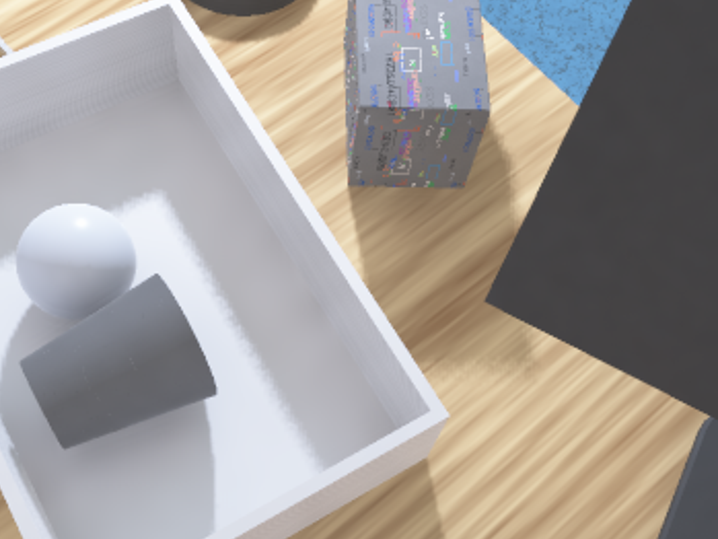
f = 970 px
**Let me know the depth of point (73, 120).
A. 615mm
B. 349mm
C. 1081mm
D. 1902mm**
A

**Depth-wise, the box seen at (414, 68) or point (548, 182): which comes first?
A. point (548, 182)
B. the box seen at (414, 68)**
A

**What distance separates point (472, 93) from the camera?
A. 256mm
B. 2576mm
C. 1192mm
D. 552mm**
D

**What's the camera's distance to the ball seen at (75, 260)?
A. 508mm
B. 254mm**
A

